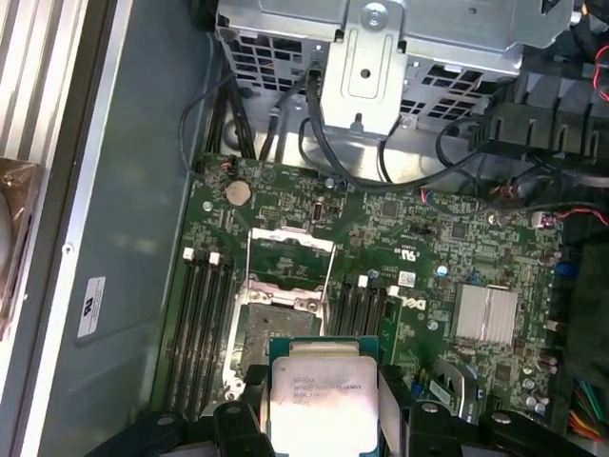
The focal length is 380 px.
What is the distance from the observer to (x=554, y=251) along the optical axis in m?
0.301

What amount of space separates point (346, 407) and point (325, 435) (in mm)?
14

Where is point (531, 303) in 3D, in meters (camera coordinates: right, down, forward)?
(0.184, 0.057, 0.301)

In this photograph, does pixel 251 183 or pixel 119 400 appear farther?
pixel 251 183

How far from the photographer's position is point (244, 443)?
90 millimetres

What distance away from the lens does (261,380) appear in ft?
0.450

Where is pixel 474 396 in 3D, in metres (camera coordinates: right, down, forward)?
(0.106, 0.101, 0.230)

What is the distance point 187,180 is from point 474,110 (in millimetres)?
229

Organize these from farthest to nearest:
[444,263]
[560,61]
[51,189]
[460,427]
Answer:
[444,263]
[560,61]
[51,189]
[460,427]

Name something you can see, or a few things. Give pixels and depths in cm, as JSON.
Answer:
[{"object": "cpu cover", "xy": [290, 251], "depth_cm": 30.4}]

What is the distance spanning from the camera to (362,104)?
228 mm

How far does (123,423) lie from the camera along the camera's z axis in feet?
0.872

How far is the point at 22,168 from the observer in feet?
1.066

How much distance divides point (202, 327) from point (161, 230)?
0.084m

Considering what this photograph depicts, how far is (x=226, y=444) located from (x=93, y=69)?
157 mm

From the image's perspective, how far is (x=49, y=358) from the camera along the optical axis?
15.4 cm

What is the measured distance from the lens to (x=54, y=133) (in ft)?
1.101

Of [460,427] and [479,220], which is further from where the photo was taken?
[479,220]
